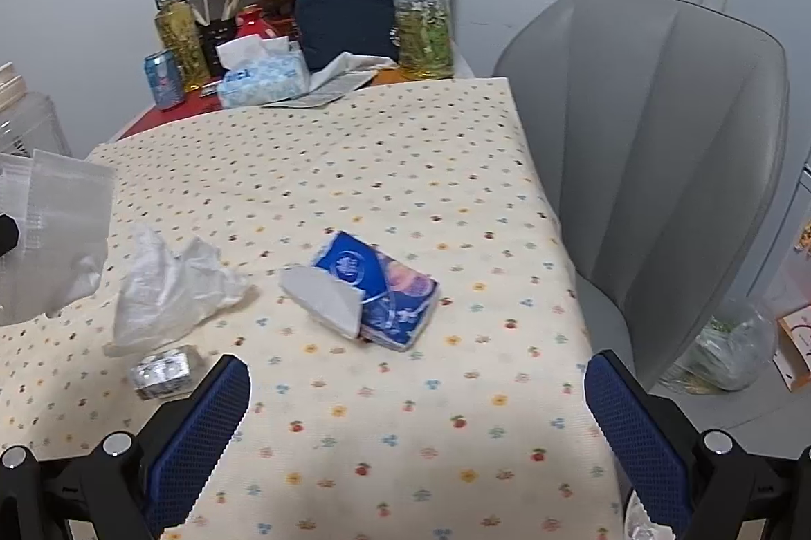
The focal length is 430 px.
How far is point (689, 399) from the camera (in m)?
0.87
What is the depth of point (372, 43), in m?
0.66
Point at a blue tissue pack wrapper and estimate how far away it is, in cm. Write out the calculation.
Location: (398, 301)
Opposite edges: (313, 262), (425, 323)
Apparent size = √((425 − 313)² + (323 − 262)²) = 128 px
Physical size ≈ 7.7 cm
Depth = focal length × physical size / apparent size = 430 × 7.7 / 128 = 25.9 cm
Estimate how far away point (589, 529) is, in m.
0.15
